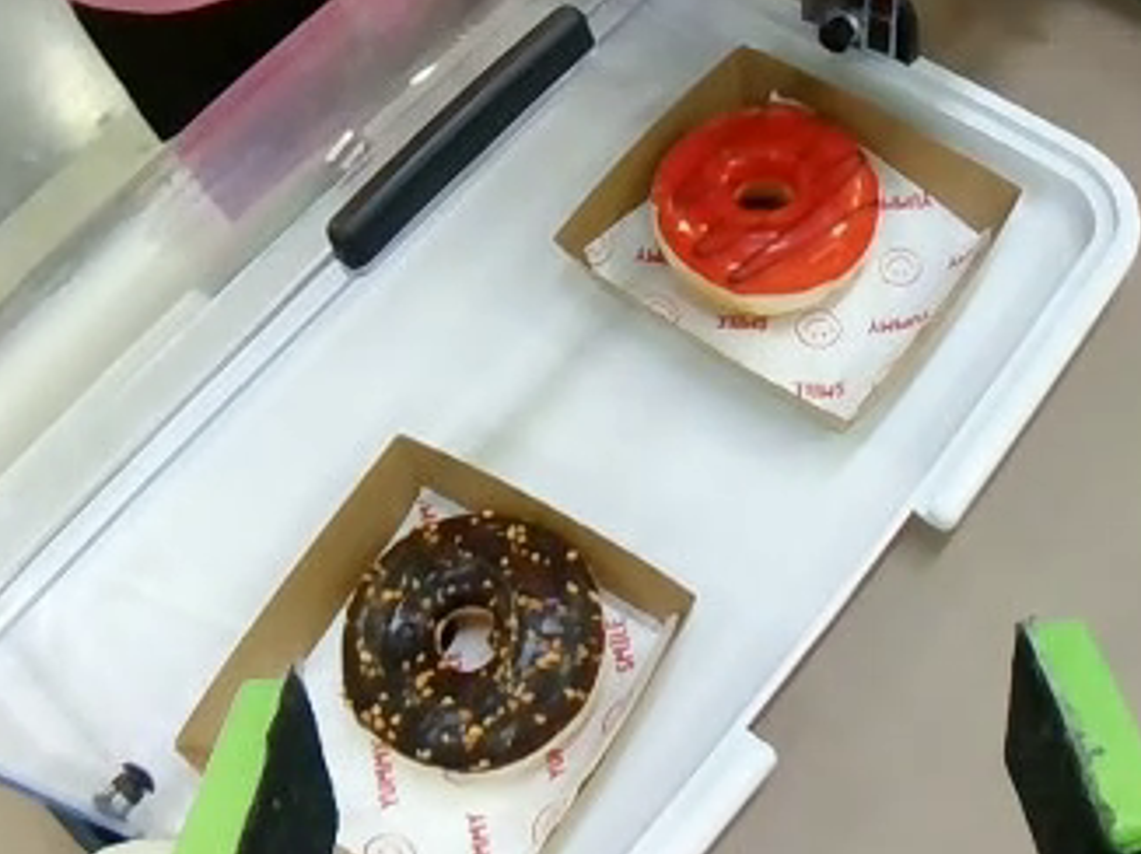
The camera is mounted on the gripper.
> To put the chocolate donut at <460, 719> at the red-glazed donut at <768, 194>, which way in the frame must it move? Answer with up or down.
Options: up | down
up
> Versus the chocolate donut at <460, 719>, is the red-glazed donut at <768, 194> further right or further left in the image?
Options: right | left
right
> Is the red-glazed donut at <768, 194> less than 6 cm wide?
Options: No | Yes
No
